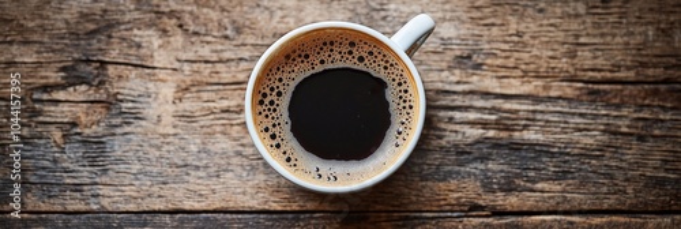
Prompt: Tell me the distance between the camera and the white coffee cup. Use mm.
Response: It's 523 mm away.

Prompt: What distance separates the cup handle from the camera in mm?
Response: Maybe 520 mm.

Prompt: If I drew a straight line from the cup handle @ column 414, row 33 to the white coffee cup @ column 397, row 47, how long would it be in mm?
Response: The distance is about 11 mm.

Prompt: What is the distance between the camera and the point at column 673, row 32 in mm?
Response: The camera is 588 mm from the point at column 673, row 32.

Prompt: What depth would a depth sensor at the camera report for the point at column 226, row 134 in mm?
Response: Maybe 579 mm.

